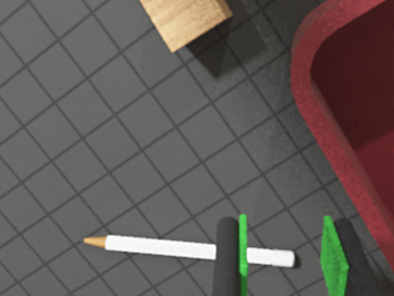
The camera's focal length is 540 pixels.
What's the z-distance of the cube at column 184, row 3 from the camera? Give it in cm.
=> That's 23.3 cm.
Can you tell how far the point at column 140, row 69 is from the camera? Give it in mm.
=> 274 mm, roughly.
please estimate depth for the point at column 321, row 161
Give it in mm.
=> I'd say 271 mm.
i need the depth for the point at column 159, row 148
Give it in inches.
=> That's 11.2 in.
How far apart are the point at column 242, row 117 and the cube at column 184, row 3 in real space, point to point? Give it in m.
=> Just about 0.066 m.
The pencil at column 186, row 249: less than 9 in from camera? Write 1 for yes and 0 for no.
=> 0
